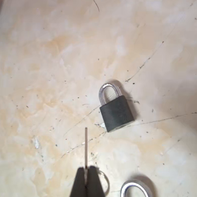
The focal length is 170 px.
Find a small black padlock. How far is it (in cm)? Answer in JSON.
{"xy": [116, 108], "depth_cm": 18.6}
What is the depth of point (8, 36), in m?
0.375
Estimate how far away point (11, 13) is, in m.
0.389
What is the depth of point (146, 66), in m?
0.187
